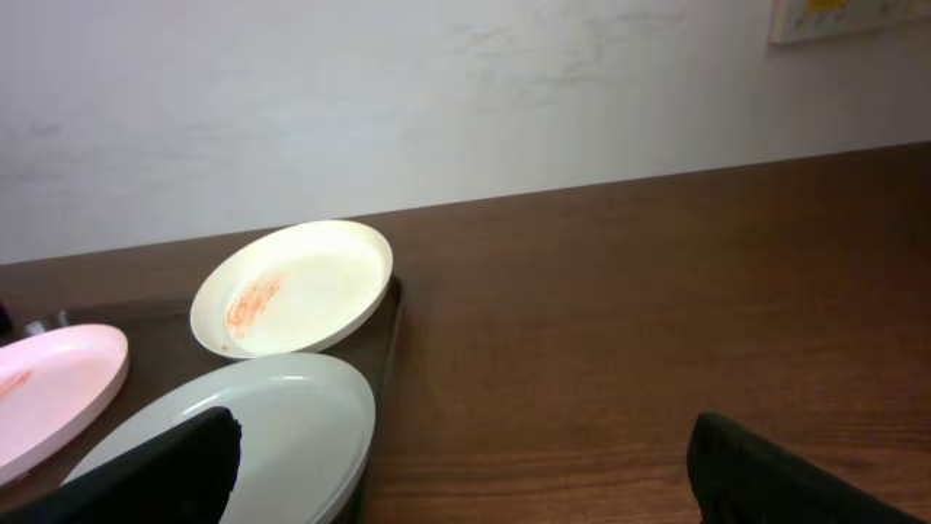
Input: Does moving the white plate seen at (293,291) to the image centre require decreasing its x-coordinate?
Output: no
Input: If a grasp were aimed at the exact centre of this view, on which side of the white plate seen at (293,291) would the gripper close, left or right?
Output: right
